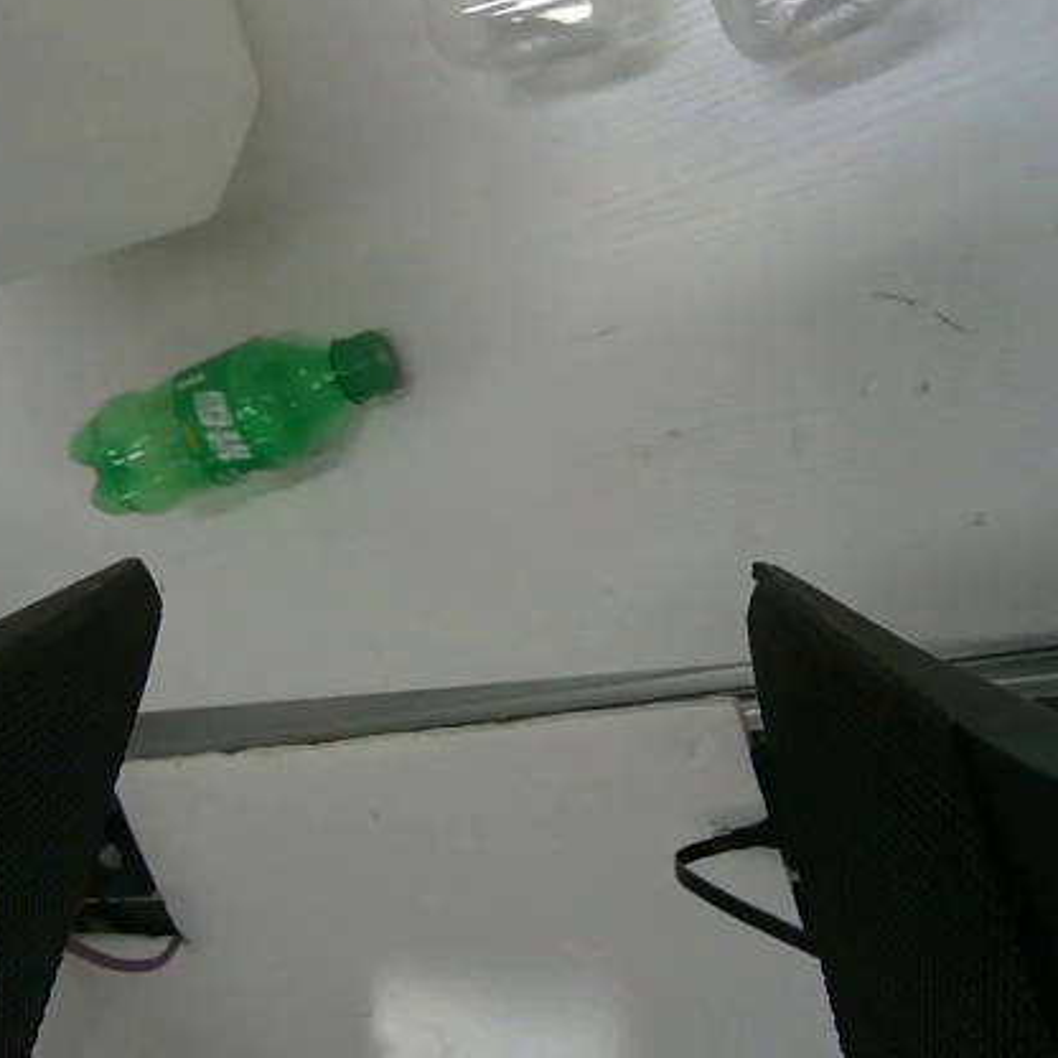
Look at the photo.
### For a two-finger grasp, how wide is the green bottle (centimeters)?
5.5 centimetres

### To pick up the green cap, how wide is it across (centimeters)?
2.8 centimetres

